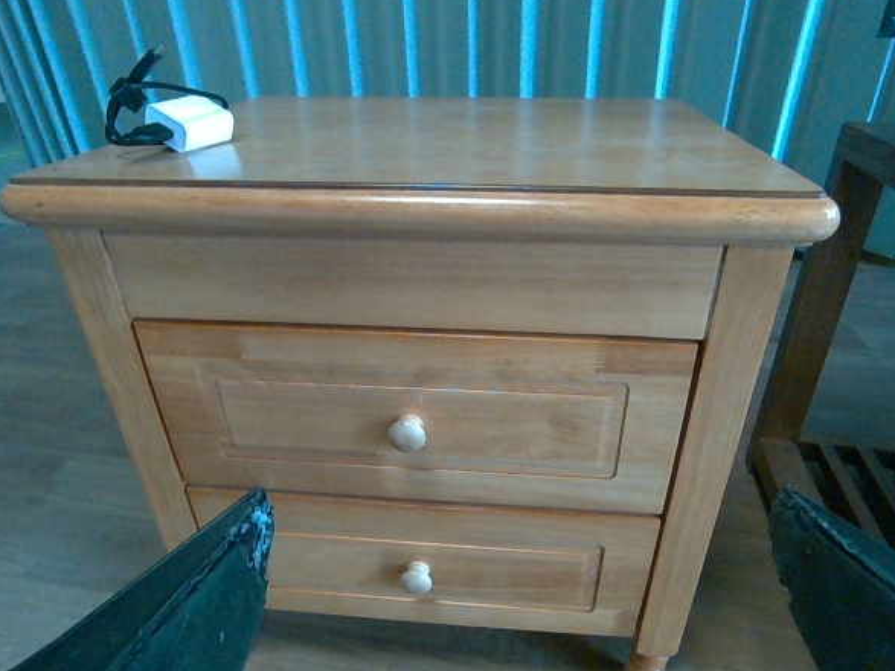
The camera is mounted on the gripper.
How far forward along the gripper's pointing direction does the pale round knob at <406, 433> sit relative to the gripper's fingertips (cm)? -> Approximately 25.0 cm
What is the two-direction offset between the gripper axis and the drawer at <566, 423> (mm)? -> 62 mm right; 167 mm down
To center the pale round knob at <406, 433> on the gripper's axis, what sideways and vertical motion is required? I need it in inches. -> 1.7 in left; 6.7 in down
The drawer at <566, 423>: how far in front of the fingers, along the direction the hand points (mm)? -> Approximately 258 mm
